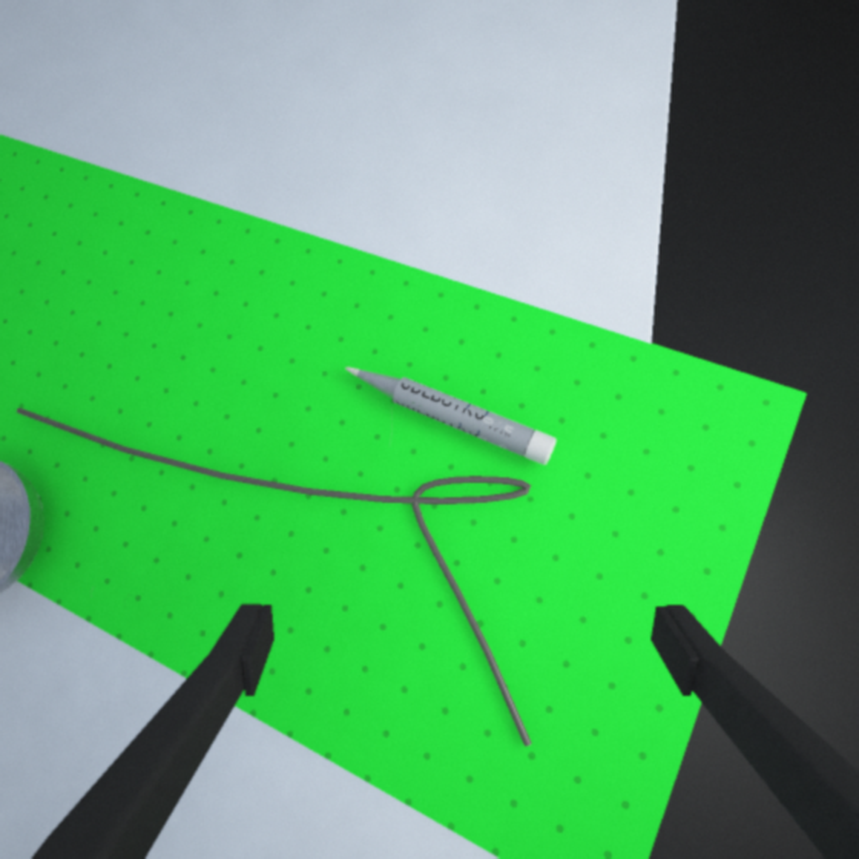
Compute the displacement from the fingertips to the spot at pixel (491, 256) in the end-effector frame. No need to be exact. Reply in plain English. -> About 0.04m to the right, 0.08m up and 0.27m forward.
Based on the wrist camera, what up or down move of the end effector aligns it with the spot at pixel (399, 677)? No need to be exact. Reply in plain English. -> You need 0.14m down.
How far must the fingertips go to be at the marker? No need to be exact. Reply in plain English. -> 0.20m.
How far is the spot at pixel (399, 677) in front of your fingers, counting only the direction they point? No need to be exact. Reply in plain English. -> Around 0.14m to go.
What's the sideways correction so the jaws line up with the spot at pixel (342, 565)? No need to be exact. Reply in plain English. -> Best guess: 0.06m to the left.
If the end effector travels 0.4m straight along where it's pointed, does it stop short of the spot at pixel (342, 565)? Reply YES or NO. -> NO
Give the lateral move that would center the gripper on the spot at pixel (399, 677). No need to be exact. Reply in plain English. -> Should be 0.02m to the left.
